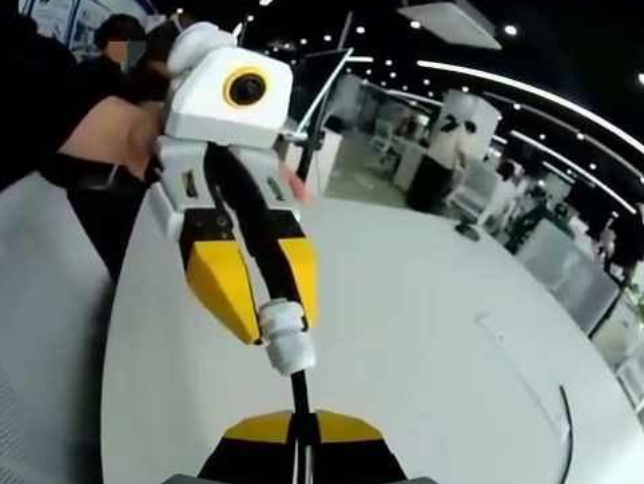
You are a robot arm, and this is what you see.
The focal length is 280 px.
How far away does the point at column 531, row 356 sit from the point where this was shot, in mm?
Roughly 423 millimetres
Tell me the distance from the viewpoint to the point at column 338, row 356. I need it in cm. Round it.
Roughly 31 centimetres
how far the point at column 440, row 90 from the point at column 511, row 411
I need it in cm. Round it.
Roughly 644 centimetres
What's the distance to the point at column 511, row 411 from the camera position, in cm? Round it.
Roughly 29 centimetres
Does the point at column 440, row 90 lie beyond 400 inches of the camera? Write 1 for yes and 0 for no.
0
